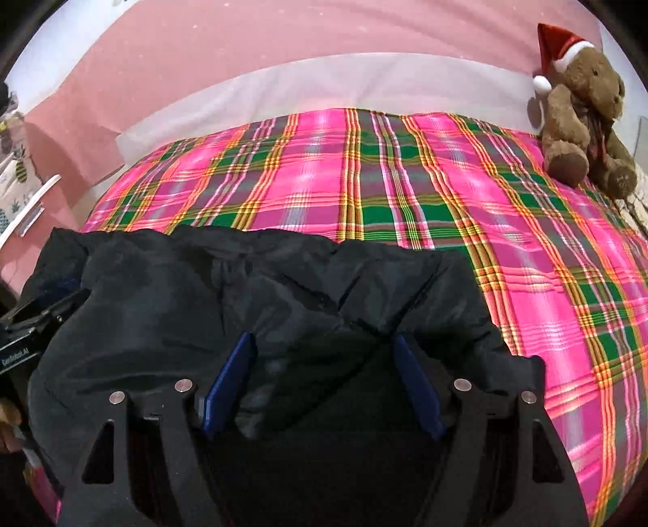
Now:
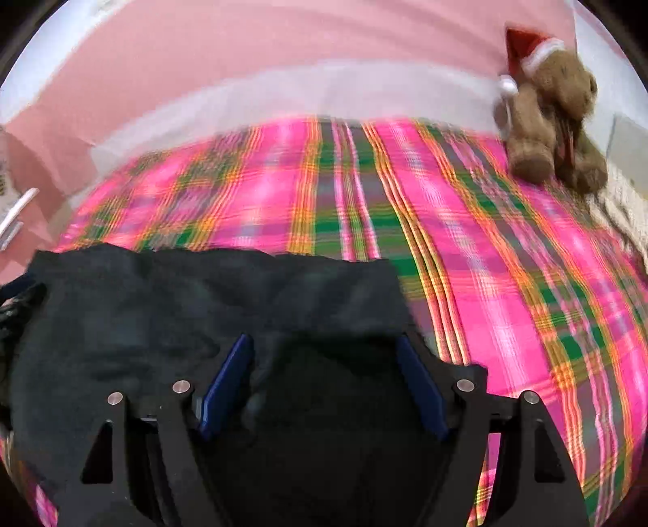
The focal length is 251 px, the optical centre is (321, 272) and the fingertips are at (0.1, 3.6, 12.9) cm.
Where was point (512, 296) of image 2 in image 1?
[558, 292]
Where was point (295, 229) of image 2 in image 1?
[343, 217]
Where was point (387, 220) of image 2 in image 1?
[437, 211]
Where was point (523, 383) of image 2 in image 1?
[569, 380]
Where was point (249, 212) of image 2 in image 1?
[290, 199]
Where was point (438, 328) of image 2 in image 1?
[494, 321]
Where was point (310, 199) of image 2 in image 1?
[355, 188]
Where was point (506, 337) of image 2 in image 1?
[554, 333]
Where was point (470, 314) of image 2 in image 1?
[523, 308]
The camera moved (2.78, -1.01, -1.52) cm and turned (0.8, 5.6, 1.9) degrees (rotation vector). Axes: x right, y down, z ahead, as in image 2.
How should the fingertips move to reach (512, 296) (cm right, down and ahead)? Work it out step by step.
Match in image 1: (558, 292)
Lens distortion: too large to triangulate
Depth by eye ≈ 21.5 cm
Right of the camera ≈ 20.9 cm
Down from the camera ≈ 2.5 cm
Offset = (right, down, depth) − fingertips = (20.9, 2.5, 21.5) − (0.1, 3.6, 12.9) = (20.8, -1.1, 8.6) cm
Is that point where the fingertips would close? no
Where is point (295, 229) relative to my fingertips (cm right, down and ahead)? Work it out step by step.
Match in image 1: (343, 217)
Lens distortion: small
Without the rotation = (343, 217) rotated by (-0.8, -5.6, -1.9) degrees = (317, 221)
Shift in x = 317 − 295 = 22 px
Pixels from centre = 317 − 321 = -4 px
Depth = (focal length × move right − pixels from centre × move ahead) / shift = (251 × 2.78 − (-4) × (-1.52)) / 22 = (697.78 − 6.08) / 22 = 691.7 / 22 = 31.4 cm
Right of the camera = (x − centre x) × depth / focal length = (295 − 321) × 31.4 / 251 = -3.3 cm
Down from the camera = (y − centre y) × depth / focal length = (229 − 272) × 31.4 / 251 = -5.4 cm
Offset = (right, down, depth) − fingertips = (-3.3, -5.4, 31.4) − (0.1, 3.6, 12.9) = (-3.4, -9.0, 18.5) cm
Is that point where the fingertips would close? no
